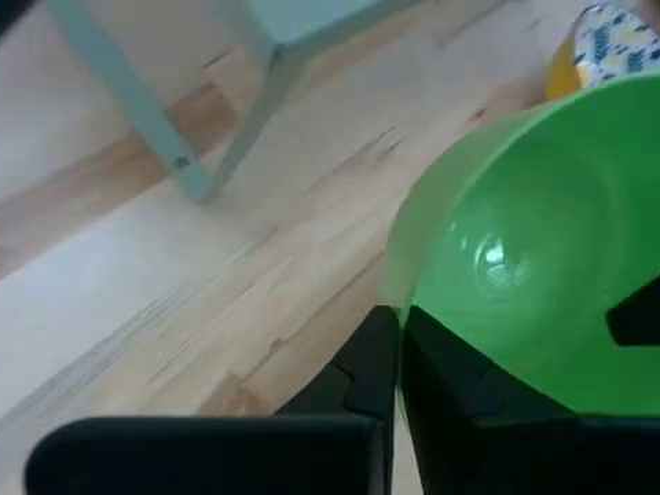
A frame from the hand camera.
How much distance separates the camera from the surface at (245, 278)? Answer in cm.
It's roughly 22.3 cm from the lens.
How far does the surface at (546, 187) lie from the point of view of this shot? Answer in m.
Estimated at 0.139 m.
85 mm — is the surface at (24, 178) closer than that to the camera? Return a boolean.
False
